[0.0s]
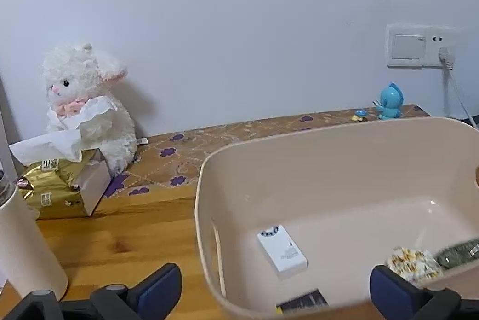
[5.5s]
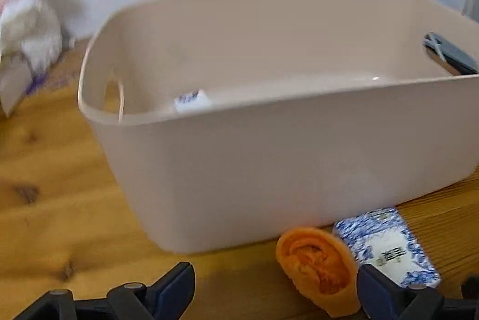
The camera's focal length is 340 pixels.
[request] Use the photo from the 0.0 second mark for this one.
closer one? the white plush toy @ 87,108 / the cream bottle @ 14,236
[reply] cream bottle
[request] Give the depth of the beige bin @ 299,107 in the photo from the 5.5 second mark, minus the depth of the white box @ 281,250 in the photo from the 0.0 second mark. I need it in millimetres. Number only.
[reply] -215
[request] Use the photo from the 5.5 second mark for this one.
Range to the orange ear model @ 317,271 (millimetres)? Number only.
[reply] 190
